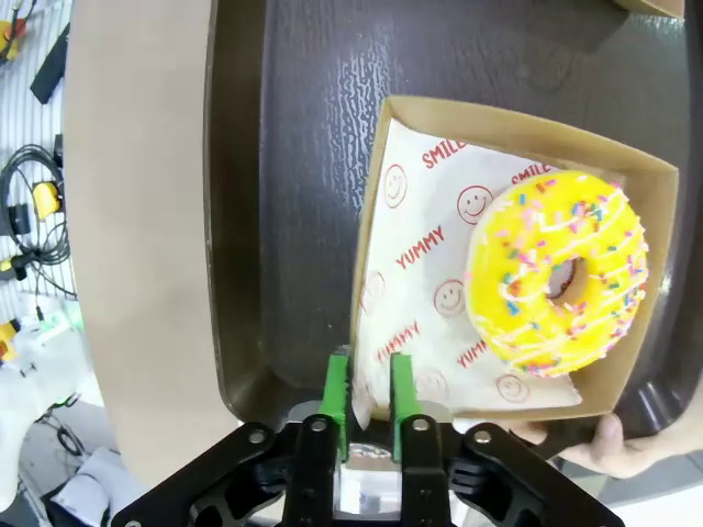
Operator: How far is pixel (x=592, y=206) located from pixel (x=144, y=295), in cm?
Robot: 48.1 centimeters.
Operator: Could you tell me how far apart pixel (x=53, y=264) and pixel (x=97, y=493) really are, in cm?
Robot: 153.0 centimeters.
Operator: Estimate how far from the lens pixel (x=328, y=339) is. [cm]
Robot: 22.9 centimeters.
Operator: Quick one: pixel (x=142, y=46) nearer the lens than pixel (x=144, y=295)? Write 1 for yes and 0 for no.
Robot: 1
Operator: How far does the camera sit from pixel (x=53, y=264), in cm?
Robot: 61.1 centimeters.
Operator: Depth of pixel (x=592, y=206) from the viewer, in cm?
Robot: 14.1 centimeters.
